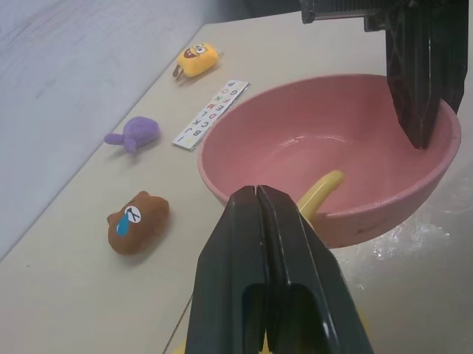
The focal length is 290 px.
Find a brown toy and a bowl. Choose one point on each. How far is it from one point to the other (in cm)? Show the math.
Brown toy: at (138, 224), depth ≈ 39.2 cm
Bowl: at (304, 129), depth ≈ 21.8 cm
Offset in the image plane ≈ 20.8 cm
Depth offset = 39.2 - 21.8 = 17.4 cm
Distance = sqrt(offset in the image plane^2 + depth offset^2) = sqrt(20.8^2 + 17.4^2) = 27.1 cm
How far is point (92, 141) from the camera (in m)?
0.632
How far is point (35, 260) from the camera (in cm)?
49.0
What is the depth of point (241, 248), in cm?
6.2
